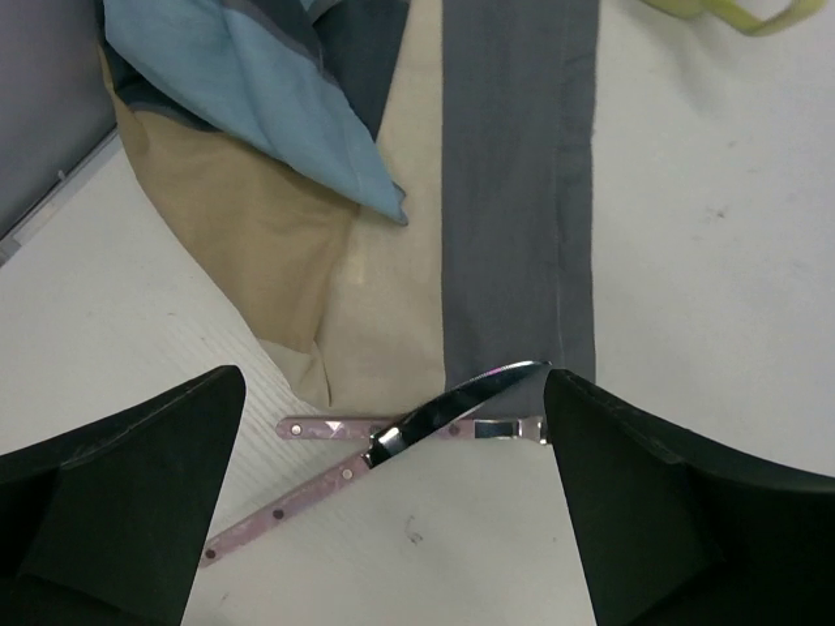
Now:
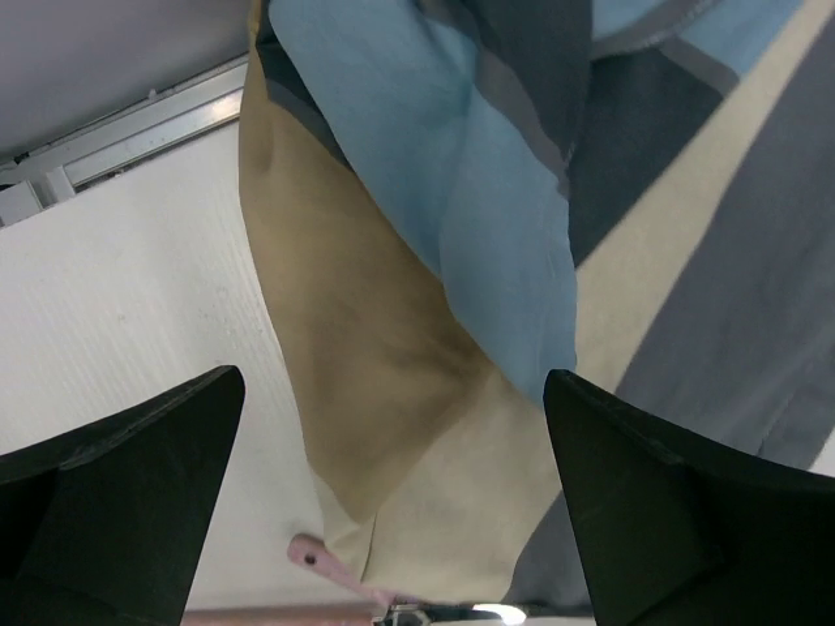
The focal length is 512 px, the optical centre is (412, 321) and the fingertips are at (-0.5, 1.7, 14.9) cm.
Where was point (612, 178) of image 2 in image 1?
[367, 73]
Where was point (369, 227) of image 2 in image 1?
[227, 154]
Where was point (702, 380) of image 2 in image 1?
[492, 168]
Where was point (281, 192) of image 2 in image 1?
[161, 159]
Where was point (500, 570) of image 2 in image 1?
[432, 366]
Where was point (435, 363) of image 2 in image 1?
[306, 224]
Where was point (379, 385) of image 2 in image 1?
[276, 250]
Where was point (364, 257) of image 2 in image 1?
[233, 176]
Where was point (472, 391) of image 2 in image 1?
[339, 231]
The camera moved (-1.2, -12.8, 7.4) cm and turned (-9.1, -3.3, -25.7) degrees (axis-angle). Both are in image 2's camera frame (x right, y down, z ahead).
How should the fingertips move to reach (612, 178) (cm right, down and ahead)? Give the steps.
Match in image 1: (367, 73)
Lens distortion: small
With the camera's turn undone = (367, 73) rotated by (9.1, 3.3, 25.7) degrees = (535, -23)
Parallax in y = -23 - 178 = -201 px
Pixels from centre = -23 - 321 = -344 px
Depth = (focal length * move down - pixels from centre * move ahead) / parallax = (512 * (-12.8) - (-344) * 7.4) / (-201) = (-6553.6 - (-2545.6)) / (-201) = -4008 / (-201) = 19.9 cm
Right of the camera = (x - centre x) * depth / focal length = (612 - 412) * 19.9 / 512 = 7.8 cm
Down from the camera = (y - centre y) * depth / focal length = (178 - 321) * 19.9 / 512 = -5.6 cm
From the fingertips = (right, down, depth) - fingertips = (7.8, -5.6, 19.9) - (-0.5, 1.7, 14.9) = (8.3, -7.3, 5.0) cm
Between the fingers? no
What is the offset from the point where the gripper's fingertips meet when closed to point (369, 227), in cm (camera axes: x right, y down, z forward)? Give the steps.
Match in image 1: (227, 154)
Lens distortion: small
With the camera's turn undone = (227, 154) rotated by (9.1, 3.3, 25.7) degrees = (360, 1)
Parallax in y = 1 - 227 = -226 px
Pixels from centre = 1 - 321 = -320 px
Depth = (focal length * move down - pixels from centre * move ahead) / parallax = (512 * (-12.8) - (-320) * 7.4) / (-226) = (-6553.6 - (-2368)) / (-226) = -4185.6 / (-226) = 18.5 cm
Right of the camera = (x - centre x) * depth / focal length = (369 - 412) * 18.5 / 512 = -1.6 cm
Down from the camera = (y - centre y) * depth / focal length = (227 - 321) * 18.5 / 512 = -3.4 cm
From the fingertips = (right, down, depth) - fingertips = (-1.6, -3.4, 18.5) - (-0.5, 1.7, 14.9) = (-1.1, -5.1, 3.6) cm
Between the fingers? no
